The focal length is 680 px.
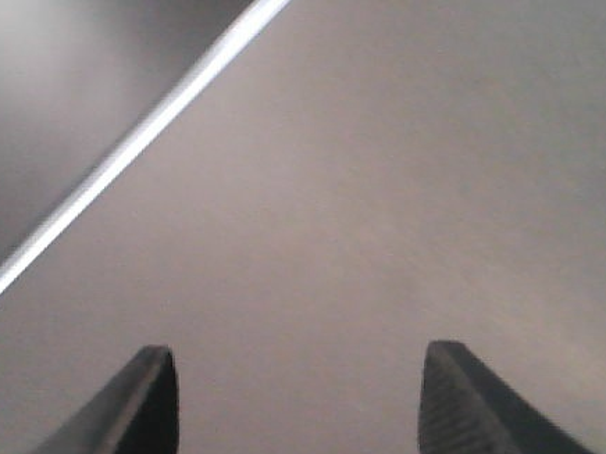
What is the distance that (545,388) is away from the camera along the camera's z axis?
1.085 feet

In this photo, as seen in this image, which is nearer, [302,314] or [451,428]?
[451,428]

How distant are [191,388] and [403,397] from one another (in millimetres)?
119

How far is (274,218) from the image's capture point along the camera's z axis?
1.359 ft

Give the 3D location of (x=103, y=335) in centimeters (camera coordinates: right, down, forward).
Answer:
(-12.2, 6.7, 41.8)

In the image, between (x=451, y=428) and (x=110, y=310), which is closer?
(x=451, y=428)

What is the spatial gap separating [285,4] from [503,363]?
28.1cm

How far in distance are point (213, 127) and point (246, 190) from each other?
0.187 feet

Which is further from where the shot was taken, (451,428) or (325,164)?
(325,164)

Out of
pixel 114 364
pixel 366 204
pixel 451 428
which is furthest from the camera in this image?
pixel 366 204

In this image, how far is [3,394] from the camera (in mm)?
430

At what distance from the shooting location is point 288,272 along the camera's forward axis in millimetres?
397

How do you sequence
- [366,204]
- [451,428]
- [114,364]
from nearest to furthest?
[451,428] < [114,364] < [366,204]

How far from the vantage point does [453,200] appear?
1.262ft

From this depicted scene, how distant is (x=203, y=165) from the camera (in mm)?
445

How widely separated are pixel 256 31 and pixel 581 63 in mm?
212

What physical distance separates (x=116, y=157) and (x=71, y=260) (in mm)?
75

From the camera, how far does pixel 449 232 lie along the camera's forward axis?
1.239ft

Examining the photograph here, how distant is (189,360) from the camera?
389 mm

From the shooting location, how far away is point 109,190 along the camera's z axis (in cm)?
45.8

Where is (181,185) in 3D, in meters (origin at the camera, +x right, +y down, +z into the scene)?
(-0.079, -0.026, 0.444)

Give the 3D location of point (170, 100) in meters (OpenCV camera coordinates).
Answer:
(-0.092, -0.087, 0.473)

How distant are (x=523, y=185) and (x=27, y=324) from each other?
31.7cm
